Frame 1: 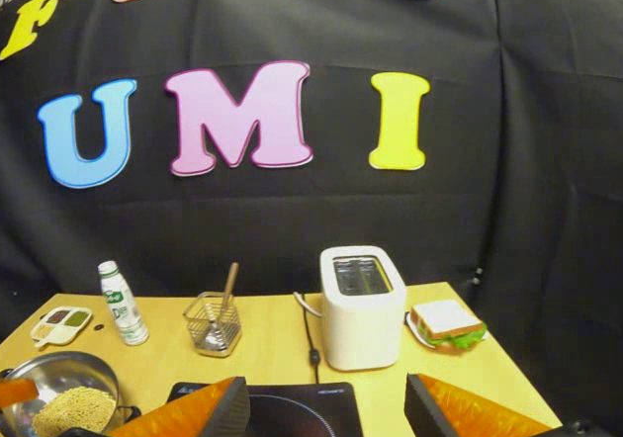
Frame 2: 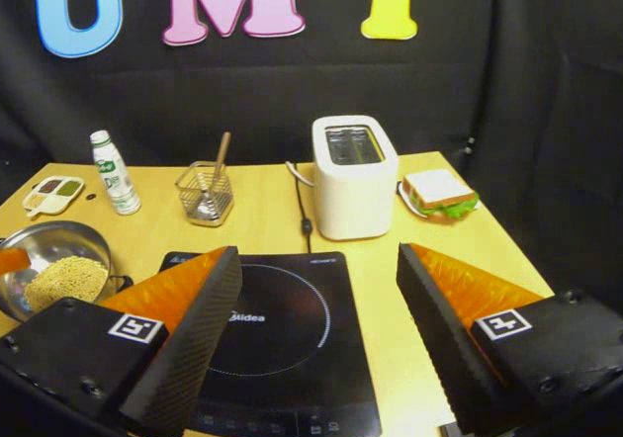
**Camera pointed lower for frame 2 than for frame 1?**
yes

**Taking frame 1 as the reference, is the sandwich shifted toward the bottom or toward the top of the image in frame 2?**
toward the top

